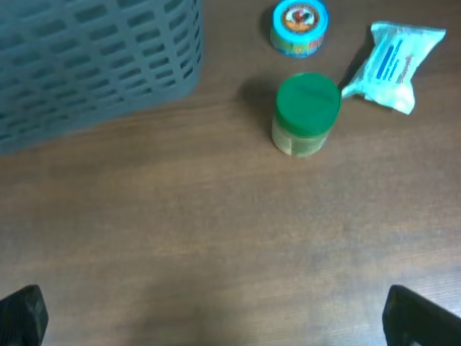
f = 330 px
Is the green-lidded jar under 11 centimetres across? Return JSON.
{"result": true}
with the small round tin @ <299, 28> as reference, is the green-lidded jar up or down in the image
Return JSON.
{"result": "down"}
